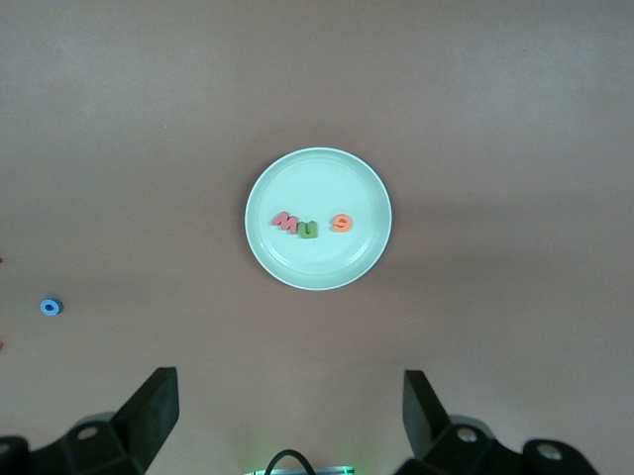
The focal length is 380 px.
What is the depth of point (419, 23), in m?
0.481
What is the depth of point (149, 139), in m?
0.498
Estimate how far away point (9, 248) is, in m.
0.524
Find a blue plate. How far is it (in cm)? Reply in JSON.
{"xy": [320, 183], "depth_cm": 52.3}
